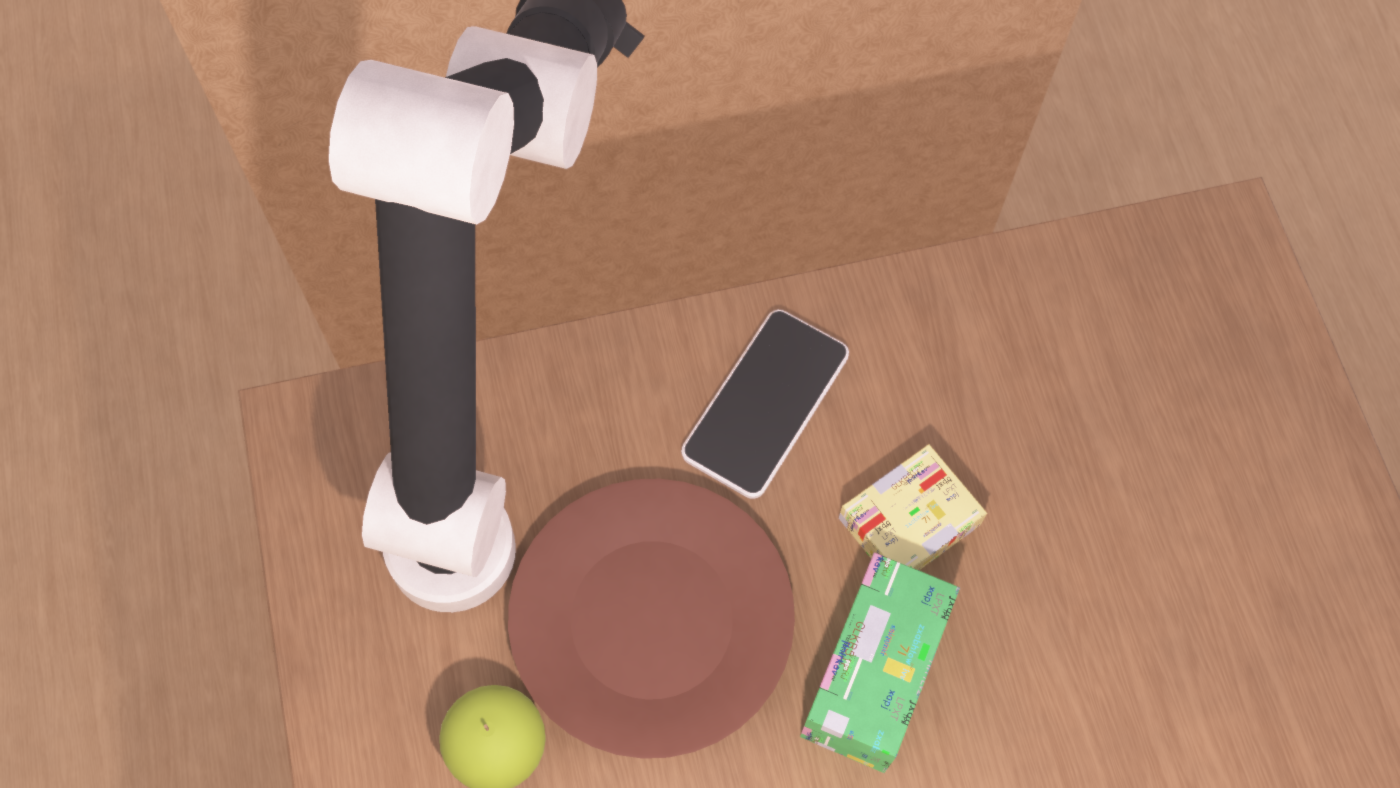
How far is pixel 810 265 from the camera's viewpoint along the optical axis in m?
2.085

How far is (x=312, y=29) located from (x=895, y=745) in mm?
809

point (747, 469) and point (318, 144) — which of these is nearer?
point (747, 469)

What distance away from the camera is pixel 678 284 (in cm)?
204.5

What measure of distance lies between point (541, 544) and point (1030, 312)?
436mm

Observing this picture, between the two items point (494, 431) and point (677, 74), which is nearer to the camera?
point (494, 431)

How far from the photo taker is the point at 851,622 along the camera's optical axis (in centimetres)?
110.7

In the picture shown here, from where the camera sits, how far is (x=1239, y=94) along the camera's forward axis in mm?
2319

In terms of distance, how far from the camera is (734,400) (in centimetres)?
123.6

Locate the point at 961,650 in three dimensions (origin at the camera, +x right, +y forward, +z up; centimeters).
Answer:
(19.3, 117.0, -19.0)

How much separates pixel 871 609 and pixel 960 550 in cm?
12.2

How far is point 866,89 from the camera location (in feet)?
5.638

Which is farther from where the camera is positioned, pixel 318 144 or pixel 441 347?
pixel 318 144

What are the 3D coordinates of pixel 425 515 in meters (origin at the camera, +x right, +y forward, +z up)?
(-0.185, 1.065, -0.082)

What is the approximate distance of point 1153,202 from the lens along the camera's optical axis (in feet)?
4.328

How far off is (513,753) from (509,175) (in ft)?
2.614

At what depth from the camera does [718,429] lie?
1.226m
